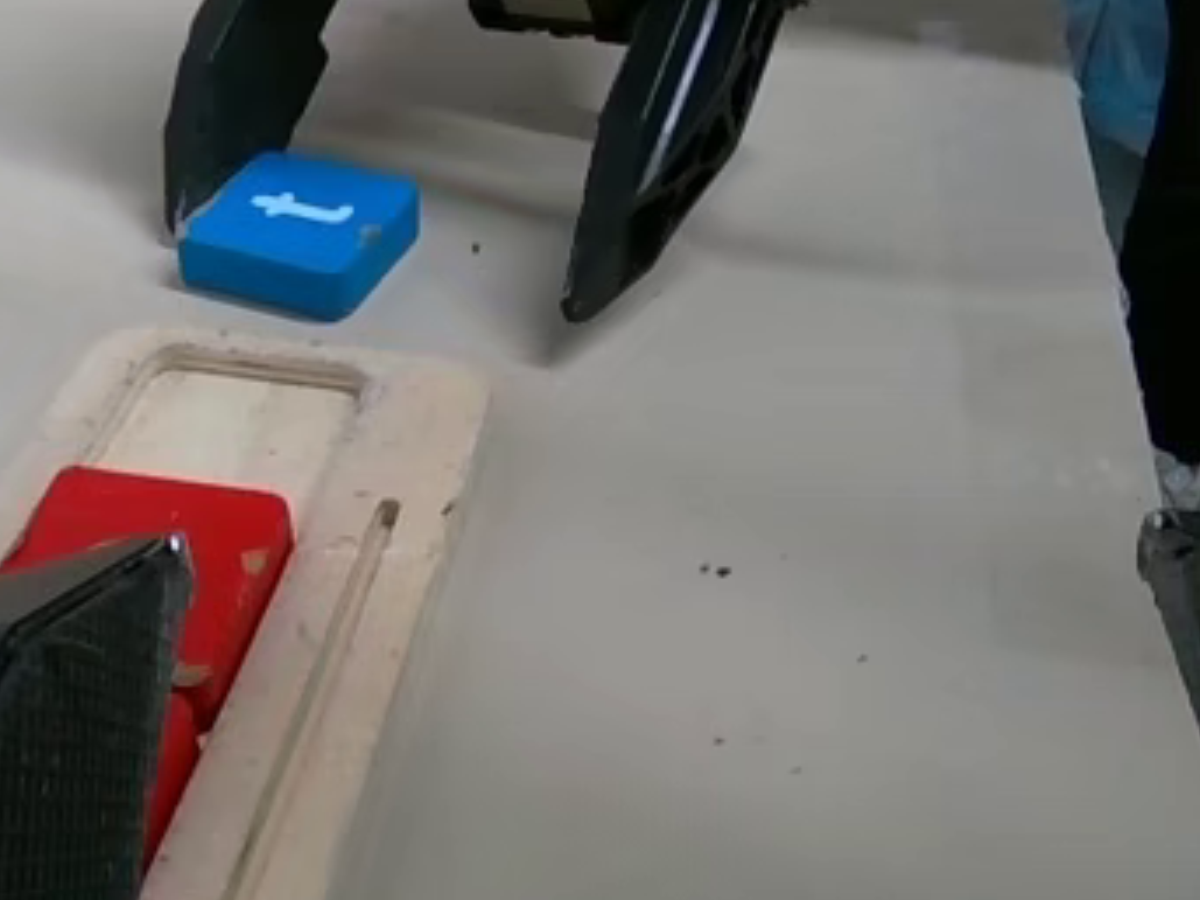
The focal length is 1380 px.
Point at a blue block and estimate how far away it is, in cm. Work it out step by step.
Location: (295, 236)
Edge pixels: (205, 210), (399, 258)
Span in the image = sqrt((399 - 205)^2 + (258 - 210)^2) = 200 px
True span: about 3.3 cm
Depth = focal length * true span / span in the image = 1380 * 3.3 / 200 = 22.8 cm
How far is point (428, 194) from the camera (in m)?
0.254
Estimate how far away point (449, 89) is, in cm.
28.3
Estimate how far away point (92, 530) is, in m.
0.170
